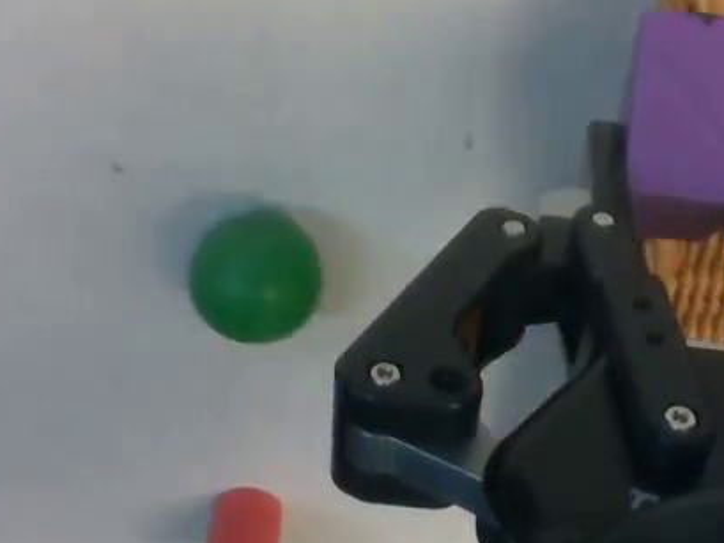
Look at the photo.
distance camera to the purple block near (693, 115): 21.8 centimetres
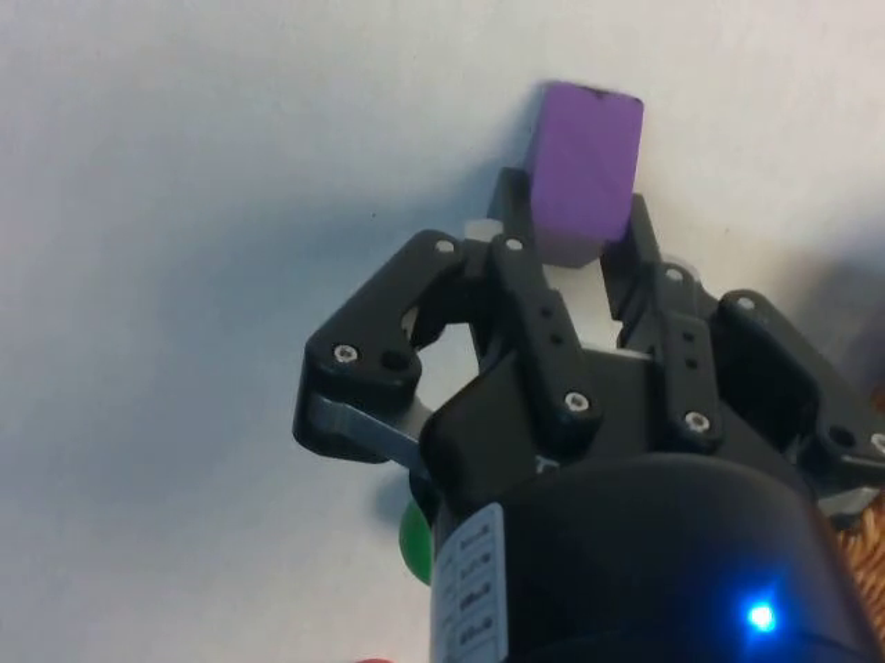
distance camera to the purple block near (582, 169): 24.0 centimetres
